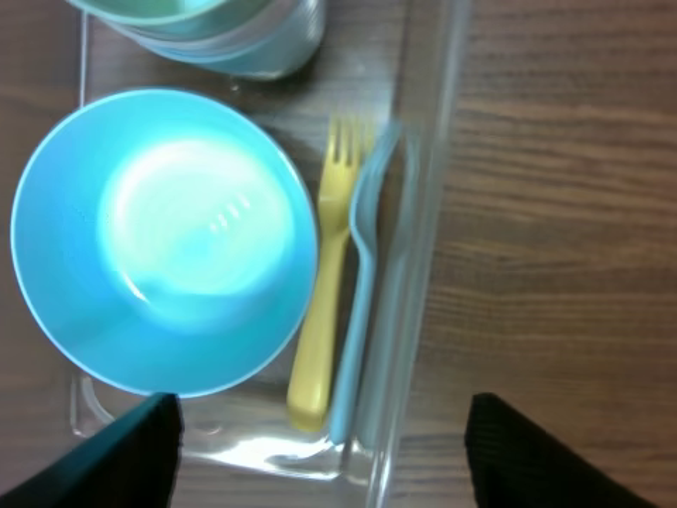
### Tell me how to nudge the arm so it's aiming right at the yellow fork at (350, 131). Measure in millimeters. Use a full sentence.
Getting the TCP in line with the yellow fork takes 16 millimetres right and 32 millimetres up.

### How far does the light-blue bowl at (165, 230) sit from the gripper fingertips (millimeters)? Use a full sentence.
The gap between the jaw tips and the light-blue bowl is about 149 millimetres.

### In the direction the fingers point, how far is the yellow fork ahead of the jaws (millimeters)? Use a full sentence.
Moving straight along its axis, the tool tip reaches the level of the yellow fork after 154 millimetres.

